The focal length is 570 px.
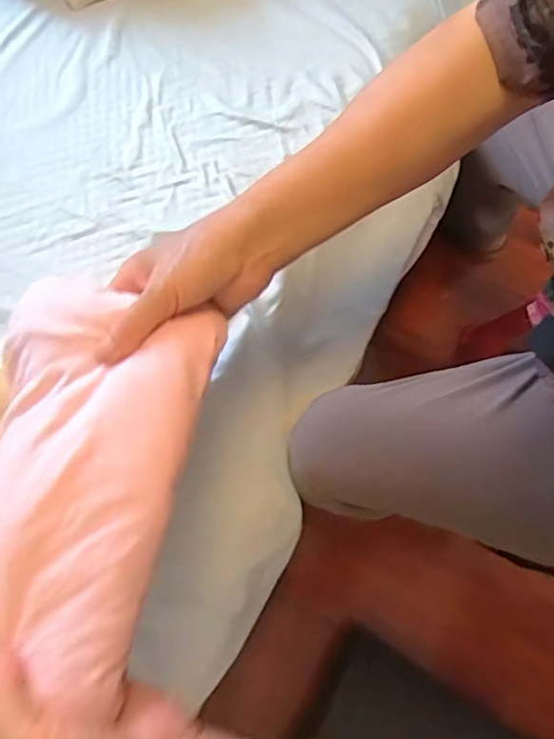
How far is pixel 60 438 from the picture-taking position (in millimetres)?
346

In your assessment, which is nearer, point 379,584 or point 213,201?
point 213,201

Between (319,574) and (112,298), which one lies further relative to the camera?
(319,574)

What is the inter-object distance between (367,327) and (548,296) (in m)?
0.214

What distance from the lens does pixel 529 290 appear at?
1.017 m

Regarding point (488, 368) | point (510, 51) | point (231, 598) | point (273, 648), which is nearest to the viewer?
point (510, 51)

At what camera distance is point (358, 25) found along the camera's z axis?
0.637 meters

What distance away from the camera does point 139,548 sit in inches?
13.13

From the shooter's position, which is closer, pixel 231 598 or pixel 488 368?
pixel 488 368

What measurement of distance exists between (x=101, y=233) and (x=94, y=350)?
242 mm

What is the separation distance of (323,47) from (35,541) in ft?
1.899

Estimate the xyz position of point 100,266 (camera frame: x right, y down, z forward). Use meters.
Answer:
(-0.172, -0.105, 0.549)

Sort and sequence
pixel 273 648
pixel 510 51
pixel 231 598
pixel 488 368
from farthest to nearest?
pixel 273 648
pixel 231 598
pixel 488 368
pixel 510 51

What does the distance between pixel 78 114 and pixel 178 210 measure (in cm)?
17.0

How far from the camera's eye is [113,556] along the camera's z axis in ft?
1.090

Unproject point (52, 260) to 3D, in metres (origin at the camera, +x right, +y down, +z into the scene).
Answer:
(-0.218, -0.110, 0.547)

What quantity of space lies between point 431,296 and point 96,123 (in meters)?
0.680

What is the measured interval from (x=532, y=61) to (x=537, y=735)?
932mm

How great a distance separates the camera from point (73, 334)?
35.9 cm

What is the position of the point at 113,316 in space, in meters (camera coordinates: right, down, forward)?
(-0.102, -0.037, 0.359)

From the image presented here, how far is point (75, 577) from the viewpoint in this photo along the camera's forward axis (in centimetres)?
33.2

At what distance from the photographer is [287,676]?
927 millimetres

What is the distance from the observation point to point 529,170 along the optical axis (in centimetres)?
65.6
